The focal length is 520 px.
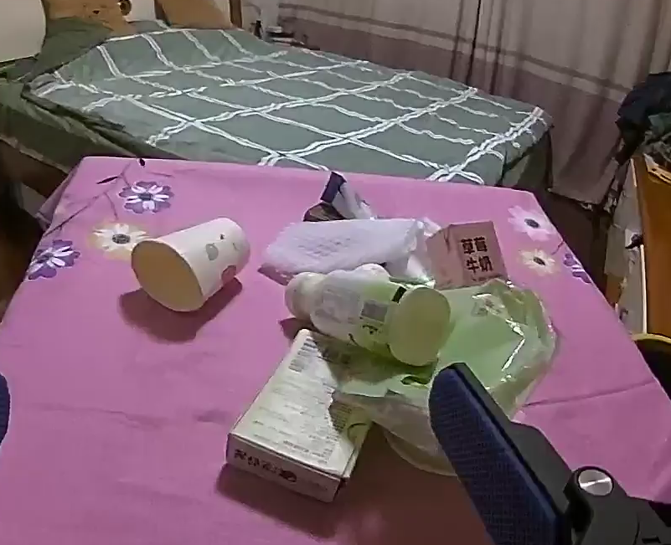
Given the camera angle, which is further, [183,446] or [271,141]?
[271,141]

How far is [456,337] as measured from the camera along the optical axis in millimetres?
343

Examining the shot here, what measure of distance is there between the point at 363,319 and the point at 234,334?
13.1 centimetres

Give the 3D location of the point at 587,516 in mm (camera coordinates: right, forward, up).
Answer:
(43, 70, -39)

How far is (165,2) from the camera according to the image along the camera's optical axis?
98.49 inches

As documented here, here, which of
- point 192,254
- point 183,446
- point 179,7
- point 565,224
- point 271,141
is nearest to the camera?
point 183,446

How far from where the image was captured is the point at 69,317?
39.6cm

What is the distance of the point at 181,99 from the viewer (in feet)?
5.513

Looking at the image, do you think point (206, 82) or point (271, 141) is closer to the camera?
point (271, 141)

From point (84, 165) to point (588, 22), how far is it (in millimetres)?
3152

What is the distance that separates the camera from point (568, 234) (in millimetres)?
2718

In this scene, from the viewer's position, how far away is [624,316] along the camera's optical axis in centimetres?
118.9

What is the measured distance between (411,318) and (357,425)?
76 millimetres

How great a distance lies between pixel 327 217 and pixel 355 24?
3314mm

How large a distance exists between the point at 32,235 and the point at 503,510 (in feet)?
6.952

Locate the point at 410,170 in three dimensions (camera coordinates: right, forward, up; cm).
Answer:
(20.1, 131.4, 25.8)

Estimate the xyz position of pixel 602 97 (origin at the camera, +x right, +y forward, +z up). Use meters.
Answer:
(1.723, 2.770, 1.006)

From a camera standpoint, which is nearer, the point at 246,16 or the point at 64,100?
the point at 64,100

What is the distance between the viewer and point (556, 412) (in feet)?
1.322

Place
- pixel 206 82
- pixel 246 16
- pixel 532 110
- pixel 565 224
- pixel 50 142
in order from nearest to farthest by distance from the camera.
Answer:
pixel 50 142, pixel 206 82, pixel 532 110, pixel 565 224, pixel 246 16

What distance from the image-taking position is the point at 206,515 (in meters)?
0.277

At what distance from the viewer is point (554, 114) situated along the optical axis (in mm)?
2967

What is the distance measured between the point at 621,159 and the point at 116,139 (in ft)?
8.079
